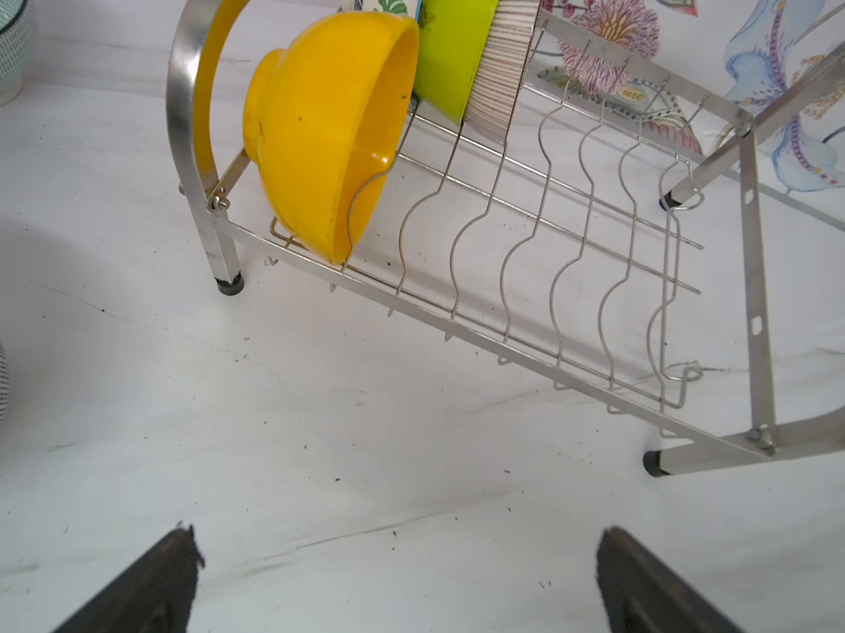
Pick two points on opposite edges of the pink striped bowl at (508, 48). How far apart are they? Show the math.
Physical size ~ 2.4 cm
Edges: (484, 49), (527, 61)
Size in pixels = sqrt((527 - 484)**2 + (61 - 49)**2) = 45 px
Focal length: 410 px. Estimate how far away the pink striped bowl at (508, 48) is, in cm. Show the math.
Distance from the camera = focal length * physical size / size in pixels = 410 * 2.4 / 45 = 21.9 cm
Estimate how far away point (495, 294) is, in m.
0.307
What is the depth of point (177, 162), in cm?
17.4
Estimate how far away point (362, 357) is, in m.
0.269
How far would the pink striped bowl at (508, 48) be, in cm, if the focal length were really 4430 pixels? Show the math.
Distance from the camera = focal length * physical size / size in pixels = 4430 * 2.4 / 45 = 236.3 cm
